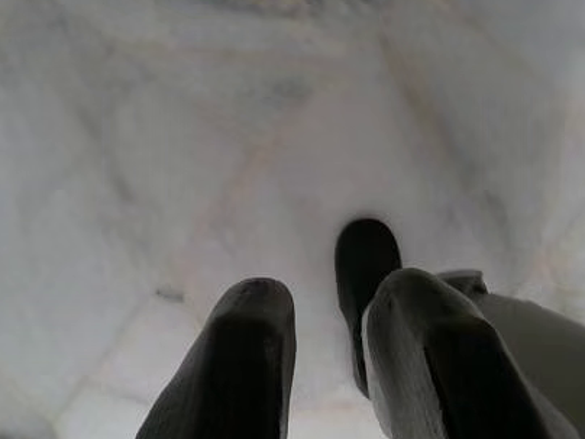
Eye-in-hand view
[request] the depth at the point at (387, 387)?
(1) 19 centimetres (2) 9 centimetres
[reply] 2
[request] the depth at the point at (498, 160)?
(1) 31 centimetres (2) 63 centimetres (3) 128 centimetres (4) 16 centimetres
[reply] 2
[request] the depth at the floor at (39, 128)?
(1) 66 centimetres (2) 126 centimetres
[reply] 1
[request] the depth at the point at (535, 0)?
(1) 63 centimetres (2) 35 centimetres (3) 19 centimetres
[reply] 1
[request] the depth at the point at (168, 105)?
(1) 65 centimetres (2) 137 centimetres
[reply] 1
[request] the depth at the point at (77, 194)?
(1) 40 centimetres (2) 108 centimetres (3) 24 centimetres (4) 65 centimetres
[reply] 4
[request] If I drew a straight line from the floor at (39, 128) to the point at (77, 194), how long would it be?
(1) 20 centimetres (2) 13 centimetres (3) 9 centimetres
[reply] 3
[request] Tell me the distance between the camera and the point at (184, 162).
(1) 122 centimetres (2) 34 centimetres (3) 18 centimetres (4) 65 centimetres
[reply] 4
